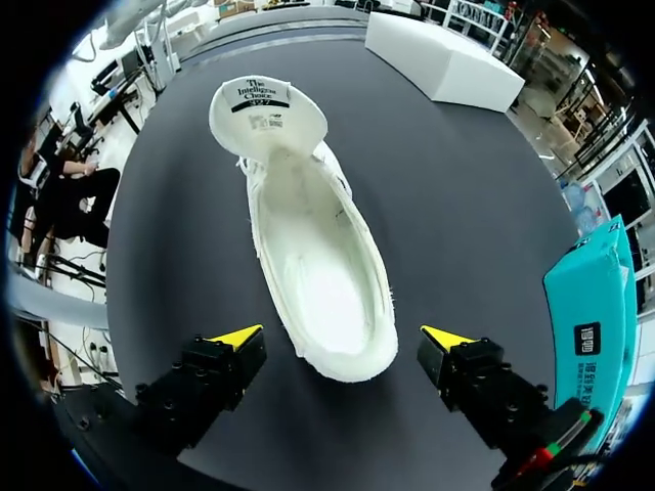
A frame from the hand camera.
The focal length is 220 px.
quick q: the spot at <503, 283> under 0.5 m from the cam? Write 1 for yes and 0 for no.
1
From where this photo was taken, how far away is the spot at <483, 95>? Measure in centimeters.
around 33.0 cm
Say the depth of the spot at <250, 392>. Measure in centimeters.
around 17.4 cm
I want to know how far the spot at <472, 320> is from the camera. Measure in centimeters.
around 21.3 cm
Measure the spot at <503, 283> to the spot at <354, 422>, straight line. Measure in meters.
around 0.253 m
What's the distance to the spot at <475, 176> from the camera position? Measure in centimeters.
around 28.5 cm
